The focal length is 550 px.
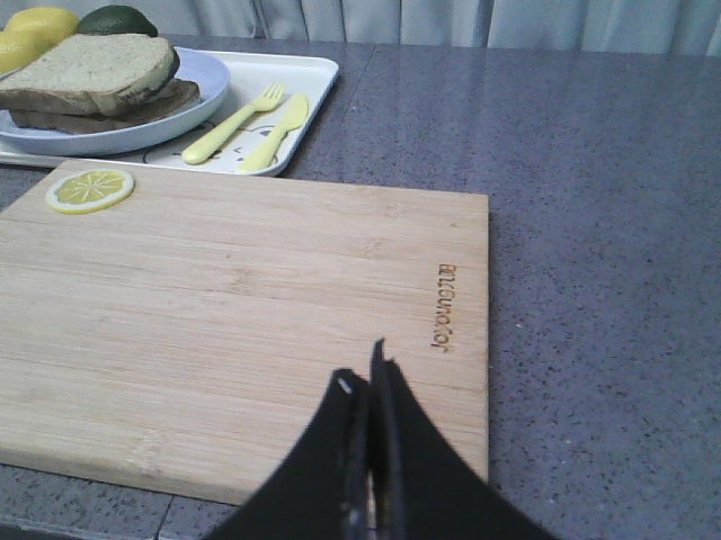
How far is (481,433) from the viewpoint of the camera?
0.795 feet

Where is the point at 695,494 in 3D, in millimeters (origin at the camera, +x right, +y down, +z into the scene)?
(144, 101, 237)

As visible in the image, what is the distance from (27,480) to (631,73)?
2.171ft

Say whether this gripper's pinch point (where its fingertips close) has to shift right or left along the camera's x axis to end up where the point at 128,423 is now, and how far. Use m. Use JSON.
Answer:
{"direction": "left", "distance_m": 0.105}

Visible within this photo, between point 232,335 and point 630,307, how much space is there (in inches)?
8.97

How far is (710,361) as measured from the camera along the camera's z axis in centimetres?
29.4

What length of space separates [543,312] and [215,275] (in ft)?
0.64

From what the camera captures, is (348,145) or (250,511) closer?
(250,511)

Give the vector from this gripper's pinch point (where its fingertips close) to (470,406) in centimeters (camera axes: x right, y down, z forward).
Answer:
(4.9, 3.6, 13.6)

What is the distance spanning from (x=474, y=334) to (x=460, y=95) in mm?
364

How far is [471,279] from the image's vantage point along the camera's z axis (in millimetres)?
322

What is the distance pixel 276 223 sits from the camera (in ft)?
1.22

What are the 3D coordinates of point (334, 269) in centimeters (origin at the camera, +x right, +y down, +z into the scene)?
(-1.4, 0.7, 33.2)

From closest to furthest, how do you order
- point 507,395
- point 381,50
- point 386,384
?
point 386,384
point 507,395
point 381,50

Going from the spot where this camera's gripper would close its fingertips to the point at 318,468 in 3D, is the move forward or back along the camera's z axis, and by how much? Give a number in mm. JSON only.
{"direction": "back", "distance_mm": 40}

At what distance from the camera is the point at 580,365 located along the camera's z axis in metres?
0.29

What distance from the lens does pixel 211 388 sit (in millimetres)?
264

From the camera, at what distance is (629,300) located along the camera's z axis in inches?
13.06

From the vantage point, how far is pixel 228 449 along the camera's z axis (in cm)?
23.9

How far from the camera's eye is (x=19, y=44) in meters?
0.57

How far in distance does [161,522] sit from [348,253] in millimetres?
176

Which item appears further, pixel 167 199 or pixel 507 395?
pixel 167 199

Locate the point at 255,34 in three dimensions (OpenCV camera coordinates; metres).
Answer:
(-0.136, -0.297, 0.744)

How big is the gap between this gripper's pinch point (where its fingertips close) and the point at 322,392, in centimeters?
15.0

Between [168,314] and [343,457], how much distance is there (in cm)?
24.7

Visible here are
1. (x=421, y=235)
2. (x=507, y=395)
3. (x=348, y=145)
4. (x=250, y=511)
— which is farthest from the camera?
(x=348, y=145)

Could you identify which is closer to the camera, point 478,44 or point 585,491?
point 585,491
